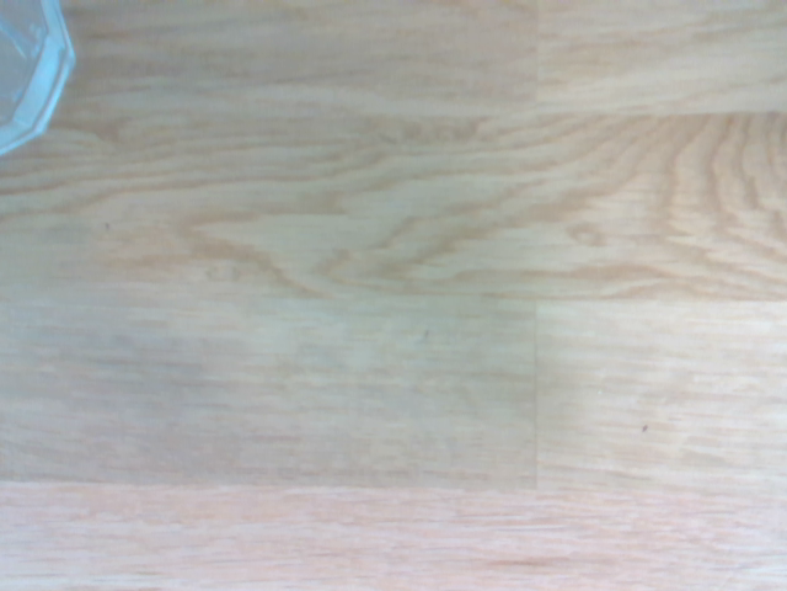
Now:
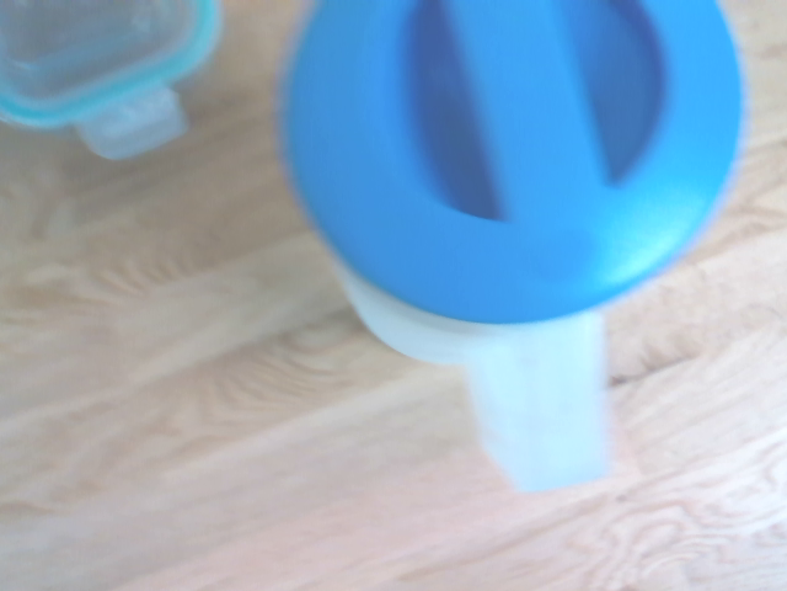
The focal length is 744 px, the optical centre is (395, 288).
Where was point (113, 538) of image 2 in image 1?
[389, 382]
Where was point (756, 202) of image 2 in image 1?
out of view
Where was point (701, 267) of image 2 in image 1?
out of view
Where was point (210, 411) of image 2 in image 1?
[658, 217]
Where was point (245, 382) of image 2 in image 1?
[748, 185]
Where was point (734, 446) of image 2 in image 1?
out of view
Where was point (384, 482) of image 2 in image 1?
out of view
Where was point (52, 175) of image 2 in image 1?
out of view
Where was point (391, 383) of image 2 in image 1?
out of view
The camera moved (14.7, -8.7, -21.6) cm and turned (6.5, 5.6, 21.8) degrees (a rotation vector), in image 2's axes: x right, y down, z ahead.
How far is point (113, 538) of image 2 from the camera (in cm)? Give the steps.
In image 1: (389, 382)
Lens distortion: small
Corrected for the turn = (389, 382) rotated by (-6.5, -5.6, -21.8) degrees = (369, 477)
Parallax in x = 369 − 113 = 256 px
Pixels from centre = 369 − 395 = -26 px
Depth = (focal length × move right − pixels from centre × move ahead) ÷ parallax = (744 × 14.7 − (-26) × (-21.6)) ÷ 256 = (10936.8 − 561.6) ÷ 256 = 10375.2 ÷ 256 = 40.5 cm
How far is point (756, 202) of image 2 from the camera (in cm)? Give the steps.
In image 1: out of view, so can't triangulate
Depth by eye ≈ 45.0 cm
